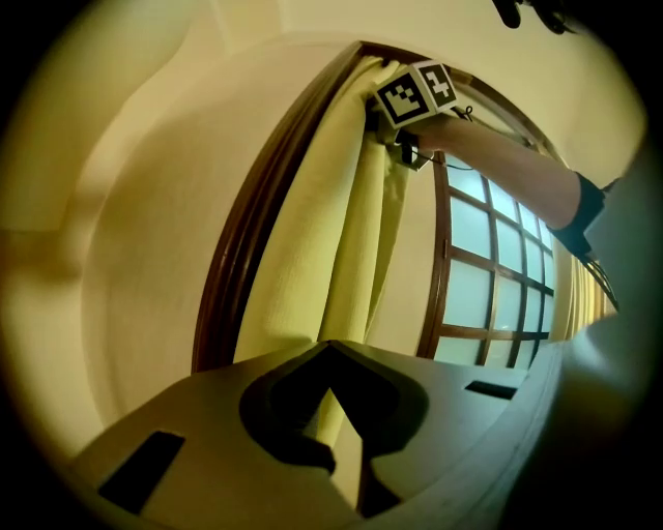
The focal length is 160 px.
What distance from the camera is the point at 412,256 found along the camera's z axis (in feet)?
1.358

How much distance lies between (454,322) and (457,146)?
19.24 inches

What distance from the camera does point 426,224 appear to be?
1.414 ft

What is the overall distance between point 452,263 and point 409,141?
40.9 cm

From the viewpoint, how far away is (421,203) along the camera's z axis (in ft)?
1.446

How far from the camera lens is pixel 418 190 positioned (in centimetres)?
44.7

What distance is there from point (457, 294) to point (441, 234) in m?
0.201

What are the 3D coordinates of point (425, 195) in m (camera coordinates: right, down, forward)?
(0.312, -0.218, 0.446)

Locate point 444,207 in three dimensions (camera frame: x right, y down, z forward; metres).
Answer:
(0.390, -0.184, 0.448)

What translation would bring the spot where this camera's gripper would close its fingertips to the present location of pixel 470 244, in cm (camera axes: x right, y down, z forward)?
(48.8, -11.2, 33.2)

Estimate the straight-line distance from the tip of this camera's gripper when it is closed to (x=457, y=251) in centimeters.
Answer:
53.5

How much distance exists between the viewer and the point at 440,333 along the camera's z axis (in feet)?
1.302

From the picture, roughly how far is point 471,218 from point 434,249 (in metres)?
0.248

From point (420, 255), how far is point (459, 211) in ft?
0.874

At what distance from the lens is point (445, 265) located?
1.393ft

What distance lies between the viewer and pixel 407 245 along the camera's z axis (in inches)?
16.43

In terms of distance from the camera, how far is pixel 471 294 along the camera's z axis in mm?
418

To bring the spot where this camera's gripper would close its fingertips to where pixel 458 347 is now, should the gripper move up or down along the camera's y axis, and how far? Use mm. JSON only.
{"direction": "down", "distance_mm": 232}

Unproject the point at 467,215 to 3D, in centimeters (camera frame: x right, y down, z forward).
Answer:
(50.8, -16.9, 45.7)

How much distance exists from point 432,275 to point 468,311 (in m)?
0.204

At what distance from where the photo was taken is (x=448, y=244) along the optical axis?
0.433 meters
